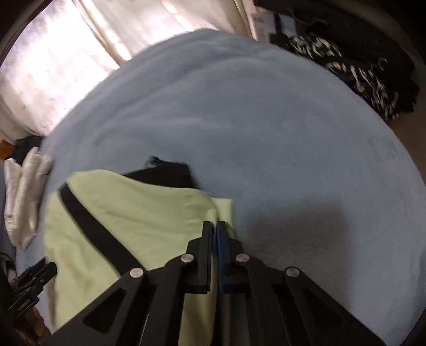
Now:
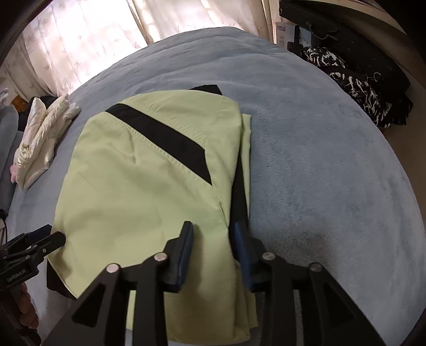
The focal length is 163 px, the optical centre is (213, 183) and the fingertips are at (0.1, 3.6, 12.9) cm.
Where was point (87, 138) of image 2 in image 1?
[50, 230]
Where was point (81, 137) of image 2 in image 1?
[46, 225]
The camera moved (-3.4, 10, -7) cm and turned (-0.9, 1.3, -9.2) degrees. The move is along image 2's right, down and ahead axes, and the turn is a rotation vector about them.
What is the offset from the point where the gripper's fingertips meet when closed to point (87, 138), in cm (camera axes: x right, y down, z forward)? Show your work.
Same point in image 1: (50, 230)
Lens distortion: too large to triangulate
Depth: about 18.9 cm
Right of the camera: about -19.6 cm
Down from the camera: about -7.0 cm
Offset = (right, down, depth) - fingertips = (-19.6, -7.0, 18.9) - (0.1, 3.6, 12.9) = (-19.7, -10.6, 6.0) cm
Would the fingertips close on that exact spot? no
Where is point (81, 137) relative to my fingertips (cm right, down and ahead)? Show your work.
Same point in image 1: (46, 225)
Lens distortion: too large to triangulate
Depth: about 19.3 cm
Right of the camera: about -21.8 cm
Down from the camera: about -7.5 cm
Offset = (right, down, depth) - fingertips = (-21.8, -7.5, 19.3) - (0.1, 3.6, 12.9) = (-21.9, -11.1, 6.4) cm
Would the fingertips close on that exact spot? no
